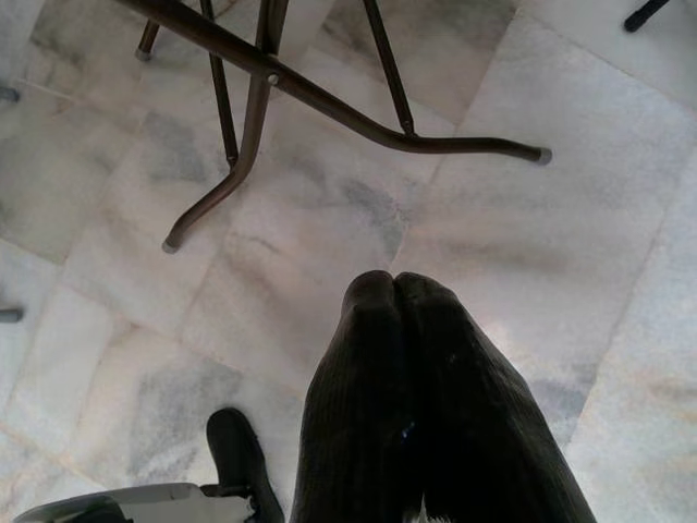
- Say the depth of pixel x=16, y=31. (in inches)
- About 37.8 inches
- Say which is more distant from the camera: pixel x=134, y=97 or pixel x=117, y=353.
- Pixel x=134, y=97
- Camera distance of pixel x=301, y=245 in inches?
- About 28.2 inches
